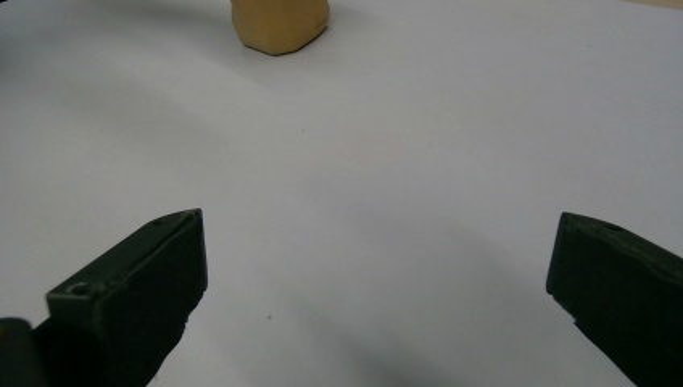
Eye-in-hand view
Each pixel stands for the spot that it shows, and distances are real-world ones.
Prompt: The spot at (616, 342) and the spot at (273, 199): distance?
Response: 16.3 cm or so.

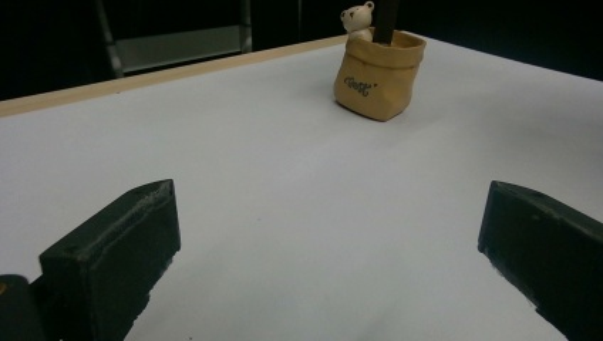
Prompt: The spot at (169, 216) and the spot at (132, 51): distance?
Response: 175.0 cm or so.

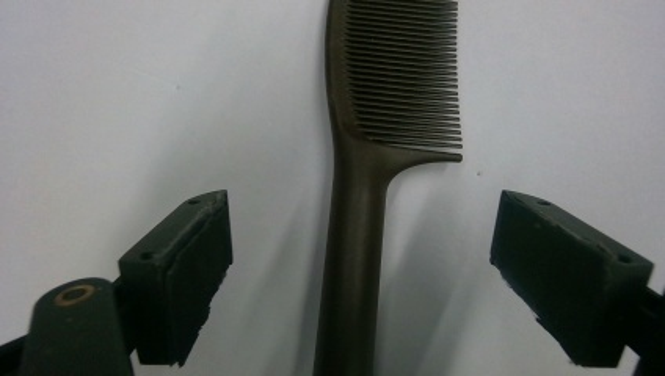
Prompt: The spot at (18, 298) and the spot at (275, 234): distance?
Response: 10.5 cm or so.

